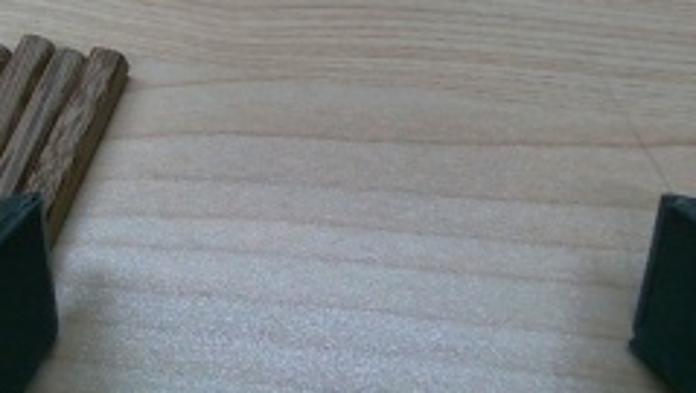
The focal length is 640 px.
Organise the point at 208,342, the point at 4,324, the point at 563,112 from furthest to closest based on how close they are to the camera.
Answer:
1. the point at 563,112
2. the point at 208,342
3. the point at 4,324

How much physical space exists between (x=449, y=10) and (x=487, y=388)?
0.073 metres

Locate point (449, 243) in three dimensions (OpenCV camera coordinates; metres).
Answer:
(0.017, 0.008, 0.107)

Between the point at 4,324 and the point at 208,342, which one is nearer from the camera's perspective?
the point at 4,324

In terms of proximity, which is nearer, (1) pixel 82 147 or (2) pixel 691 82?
(1) pixel 82 147

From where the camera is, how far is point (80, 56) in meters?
0.110

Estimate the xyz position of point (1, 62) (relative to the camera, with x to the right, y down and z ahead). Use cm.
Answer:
(-6.3, -2.4, 10.9)

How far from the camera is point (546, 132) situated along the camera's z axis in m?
0.118

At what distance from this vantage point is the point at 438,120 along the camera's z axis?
11.7 cm

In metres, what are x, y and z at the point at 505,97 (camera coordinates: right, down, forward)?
(0.029, -0.019, 0.121)

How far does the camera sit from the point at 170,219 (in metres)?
0.105

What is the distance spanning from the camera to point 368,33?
125 millimetres

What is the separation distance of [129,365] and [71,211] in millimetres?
29

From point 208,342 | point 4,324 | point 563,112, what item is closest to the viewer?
point 4,324

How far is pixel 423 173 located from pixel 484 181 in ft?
0.035

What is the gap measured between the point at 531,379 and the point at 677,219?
3.2cm

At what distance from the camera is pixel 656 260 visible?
85 mm

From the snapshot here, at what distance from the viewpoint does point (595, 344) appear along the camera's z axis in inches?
4.00

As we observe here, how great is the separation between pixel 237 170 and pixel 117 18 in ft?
0.141

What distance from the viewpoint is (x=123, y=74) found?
11.2 centimetres

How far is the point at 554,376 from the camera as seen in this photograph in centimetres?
9.9

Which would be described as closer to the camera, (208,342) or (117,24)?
(208,342)

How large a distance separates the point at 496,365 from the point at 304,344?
1.15 inches
